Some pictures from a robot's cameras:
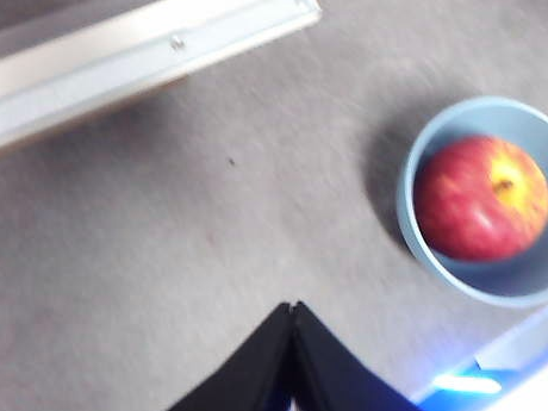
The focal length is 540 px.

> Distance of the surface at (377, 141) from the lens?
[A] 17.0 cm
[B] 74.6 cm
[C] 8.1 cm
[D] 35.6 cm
[D]
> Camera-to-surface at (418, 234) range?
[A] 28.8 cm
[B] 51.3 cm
[A]
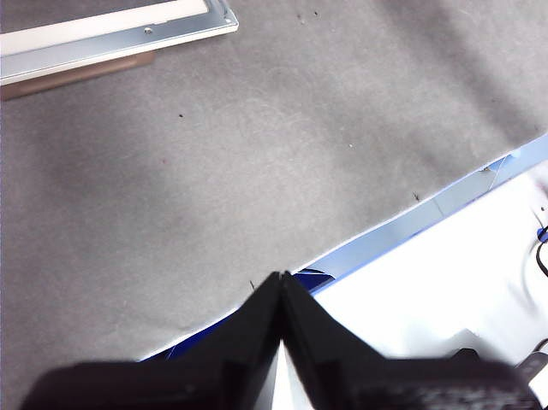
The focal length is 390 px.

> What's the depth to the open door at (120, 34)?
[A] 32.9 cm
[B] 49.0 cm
[A]
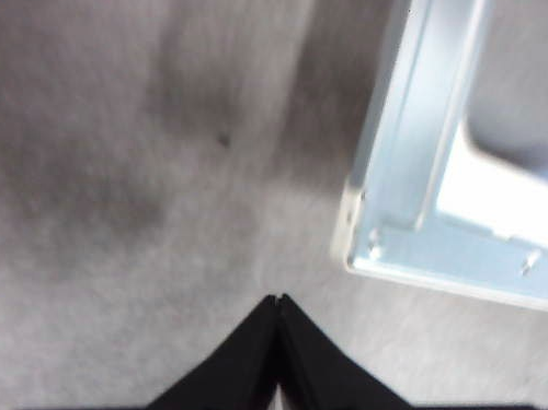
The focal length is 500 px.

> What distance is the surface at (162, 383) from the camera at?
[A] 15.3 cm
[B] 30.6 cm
[A]
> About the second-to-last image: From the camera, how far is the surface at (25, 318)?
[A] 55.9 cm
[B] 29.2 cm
[B]
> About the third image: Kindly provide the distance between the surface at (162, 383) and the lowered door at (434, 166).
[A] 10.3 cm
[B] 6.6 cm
[A]
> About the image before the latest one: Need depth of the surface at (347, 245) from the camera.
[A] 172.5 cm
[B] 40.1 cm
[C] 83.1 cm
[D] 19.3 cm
[B]
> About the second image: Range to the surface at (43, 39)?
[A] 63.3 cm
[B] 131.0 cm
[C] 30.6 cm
[C]
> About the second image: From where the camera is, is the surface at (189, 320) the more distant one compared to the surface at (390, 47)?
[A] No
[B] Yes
[A]
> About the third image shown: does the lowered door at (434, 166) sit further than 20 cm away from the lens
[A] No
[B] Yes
[A]
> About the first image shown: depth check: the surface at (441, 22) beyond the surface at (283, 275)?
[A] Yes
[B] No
[A]
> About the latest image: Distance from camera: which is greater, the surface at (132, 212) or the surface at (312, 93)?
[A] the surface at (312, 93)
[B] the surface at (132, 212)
[A]
